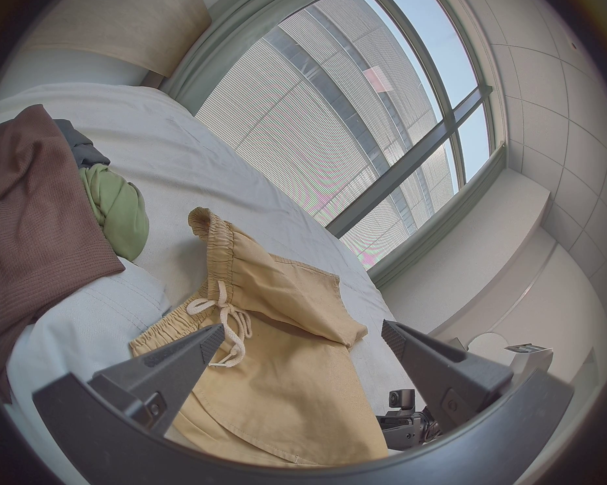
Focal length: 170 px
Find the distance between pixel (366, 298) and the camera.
Looks like 31.5 in.
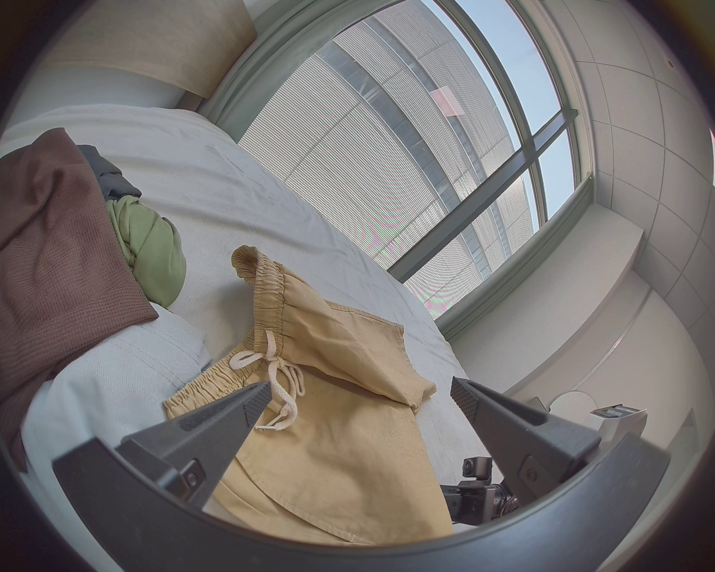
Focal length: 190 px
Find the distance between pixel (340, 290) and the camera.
Looks like 18.8 in.
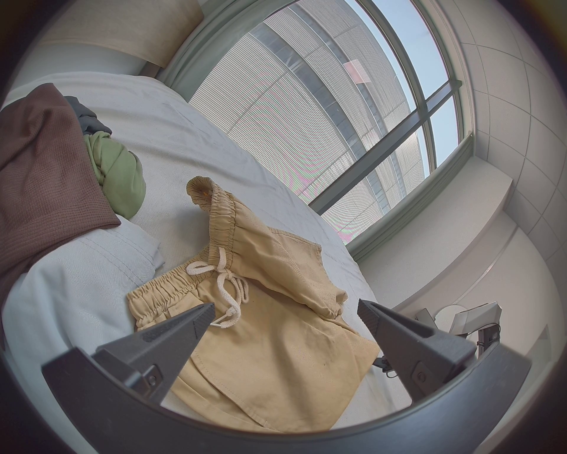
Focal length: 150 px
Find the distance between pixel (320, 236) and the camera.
Looks like 32.6 in.
